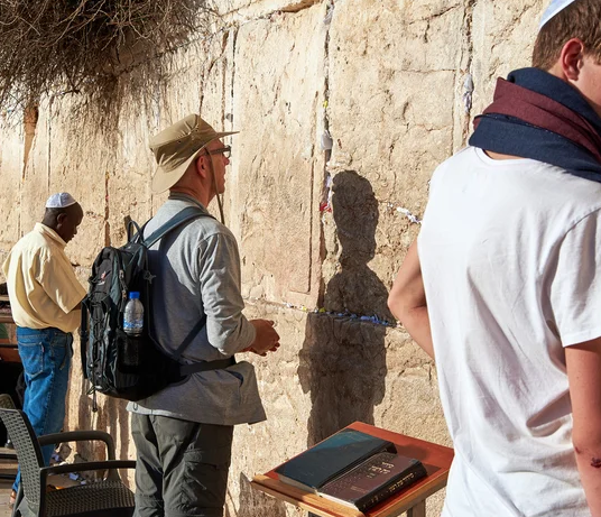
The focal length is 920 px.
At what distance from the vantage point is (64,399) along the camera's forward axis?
18.4 feet

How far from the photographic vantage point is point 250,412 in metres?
3.43

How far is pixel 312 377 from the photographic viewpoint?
384 centimetres

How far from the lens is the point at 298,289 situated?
3.96 m

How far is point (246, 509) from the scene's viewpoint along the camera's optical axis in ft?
14.3

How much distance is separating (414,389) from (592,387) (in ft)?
6.38

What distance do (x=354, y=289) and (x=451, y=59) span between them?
3.20 ft

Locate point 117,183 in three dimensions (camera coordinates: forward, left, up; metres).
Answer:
(5.85, 1.17, 0.48)

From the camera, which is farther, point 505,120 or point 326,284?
point 326,284

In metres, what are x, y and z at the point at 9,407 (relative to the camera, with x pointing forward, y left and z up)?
(3.59, 1.14, -0.58)

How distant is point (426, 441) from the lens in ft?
9.47

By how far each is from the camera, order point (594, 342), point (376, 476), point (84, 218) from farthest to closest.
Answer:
point (84, 218), point (376, 476), point (594, 342)

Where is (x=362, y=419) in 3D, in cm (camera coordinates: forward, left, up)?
(355, -24, -63)

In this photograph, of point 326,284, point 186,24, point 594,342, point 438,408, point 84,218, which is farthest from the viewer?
point 84,218

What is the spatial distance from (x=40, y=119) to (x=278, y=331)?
155 inches

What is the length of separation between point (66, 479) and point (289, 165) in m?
3.17

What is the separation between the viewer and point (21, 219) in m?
7.80

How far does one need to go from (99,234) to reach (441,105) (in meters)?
3.49

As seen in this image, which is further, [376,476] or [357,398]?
[357,398]

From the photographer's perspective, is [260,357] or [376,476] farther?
[260,357]

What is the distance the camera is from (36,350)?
18.1 feet

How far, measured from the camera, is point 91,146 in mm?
6232

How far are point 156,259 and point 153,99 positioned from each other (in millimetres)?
2263
